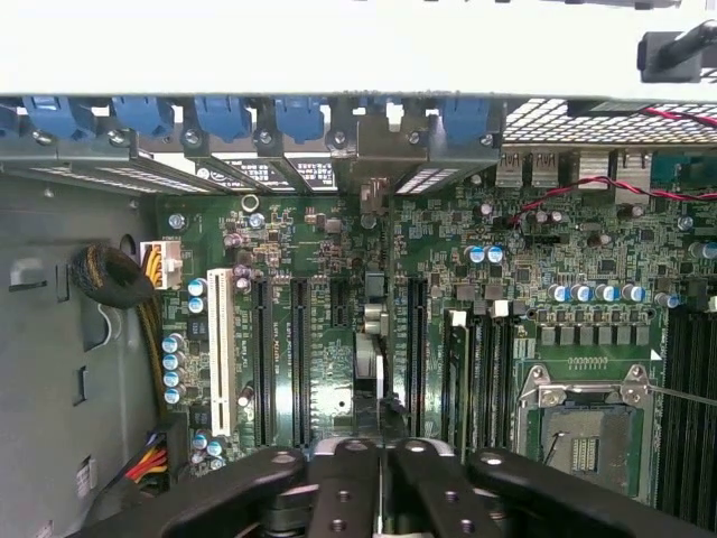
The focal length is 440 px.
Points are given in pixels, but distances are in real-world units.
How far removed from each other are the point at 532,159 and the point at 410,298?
0.092 m

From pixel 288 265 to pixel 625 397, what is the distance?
196mm

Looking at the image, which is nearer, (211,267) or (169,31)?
(169,31)

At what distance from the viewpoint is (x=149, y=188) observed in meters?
0.195

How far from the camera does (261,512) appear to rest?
3.62 inches

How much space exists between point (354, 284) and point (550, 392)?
0.395 feet

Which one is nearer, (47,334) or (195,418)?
(47,334)

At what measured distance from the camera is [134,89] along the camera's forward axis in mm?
79

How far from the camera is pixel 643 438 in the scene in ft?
0.802

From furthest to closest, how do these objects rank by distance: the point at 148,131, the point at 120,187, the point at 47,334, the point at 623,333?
1. the point at 623,333
2. the point at 120,187
3. the point at 47,334
4. the point at 148,131

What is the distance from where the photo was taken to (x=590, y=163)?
203 millimetres

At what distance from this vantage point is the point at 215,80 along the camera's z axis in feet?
0.258

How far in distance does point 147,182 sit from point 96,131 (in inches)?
2.17

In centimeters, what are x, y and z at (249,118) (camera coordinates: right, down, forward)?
(-2.8, -4.1, 11.4)

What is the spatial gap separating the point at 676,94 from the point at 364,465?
98 mm

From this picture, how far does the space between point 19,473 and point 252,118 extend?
14.1 cm

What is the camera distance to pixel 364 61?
0.079 m

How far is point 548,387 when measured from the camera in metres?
0.237

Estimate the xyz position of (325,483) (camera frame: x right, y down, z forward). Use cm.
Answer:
(-0.6, 4.2, 8.8)

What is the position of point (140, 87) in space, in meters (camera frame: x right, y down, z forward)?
(-0.039, -0.034, 0.079)

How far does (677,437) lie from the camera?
244mm

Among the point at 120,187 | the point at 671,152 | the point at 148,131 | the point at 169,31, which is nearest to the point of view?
the point at 169,31

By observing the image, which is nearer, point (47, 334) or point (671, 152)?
point (47, 334)
